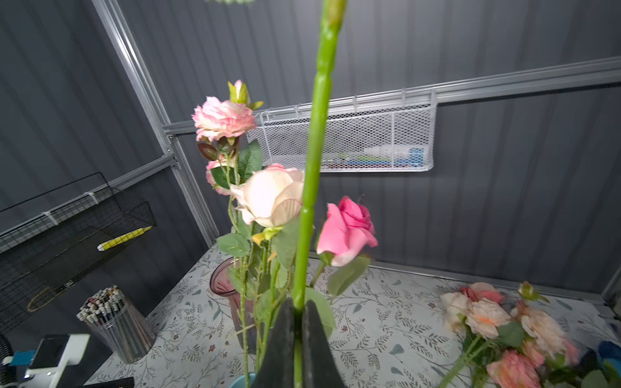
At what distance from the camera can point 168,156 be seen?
795mm

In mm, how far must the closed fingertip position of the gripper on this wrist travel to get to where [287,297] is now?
138

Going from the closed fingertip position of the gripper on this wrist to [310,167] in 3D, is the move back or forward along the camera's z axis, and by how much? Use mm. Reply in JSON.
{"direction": "back", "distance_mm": 24}

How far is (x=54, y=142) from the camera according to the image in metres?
0.548

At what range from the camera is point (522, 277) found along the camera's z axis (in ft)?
1.771

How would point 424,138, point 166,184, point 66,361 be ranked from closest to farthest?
point 66,361, point 424,138, point 166,184

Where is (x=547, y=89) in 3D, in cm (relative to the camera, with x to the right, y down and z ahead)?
(41.5, -15.7, 36.4)

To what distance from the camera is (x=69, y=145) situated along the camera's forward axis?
57.3 centimetres

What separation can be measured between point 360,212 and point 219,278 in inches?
16.32

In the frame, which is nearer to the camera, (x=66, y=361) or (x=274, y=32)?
(x=66, y=361)

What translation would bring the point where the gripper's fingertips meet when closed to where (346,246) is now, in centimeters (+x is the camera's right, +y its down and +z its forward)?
(3.8, -0.6, 9.0)

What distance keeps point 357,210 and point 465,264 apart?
1.906 ft

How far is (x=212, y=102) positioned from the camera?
251 mm

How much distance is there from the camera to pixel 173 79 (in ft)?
2.268

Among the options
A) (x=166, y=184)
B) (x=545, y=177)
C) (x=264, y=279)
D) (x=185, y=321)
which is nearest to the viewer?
(x=264, y=279)

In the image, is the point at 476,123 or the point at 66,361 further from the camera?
the point at 476,123

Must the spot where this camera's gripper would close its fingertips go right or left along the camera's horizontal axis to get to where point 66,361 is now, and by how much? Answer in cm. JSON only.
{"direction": "left", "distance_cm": 29.6}

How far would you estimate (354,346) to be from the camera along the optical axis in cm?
50.0

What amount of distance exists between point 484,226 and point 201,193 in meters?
0.929

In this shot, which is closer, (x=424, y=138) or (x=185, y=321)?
(x=424, y=138)

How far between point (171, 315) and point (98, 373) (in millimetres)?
188

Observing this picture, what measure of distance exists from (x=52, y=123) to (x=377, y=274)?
0.941 metres

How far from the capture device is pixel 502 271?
553 mm

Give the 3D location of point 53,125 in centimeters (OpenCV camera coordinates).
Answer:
(-62.3, -15.2, 54.7)

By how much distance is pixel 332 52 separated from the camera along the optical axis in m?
0.062

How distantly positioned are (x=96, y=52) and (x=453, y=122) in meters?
0.952

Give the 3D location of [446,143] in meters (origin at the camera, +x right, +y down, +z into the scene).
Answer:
(0.318, -0.095, 0.473)
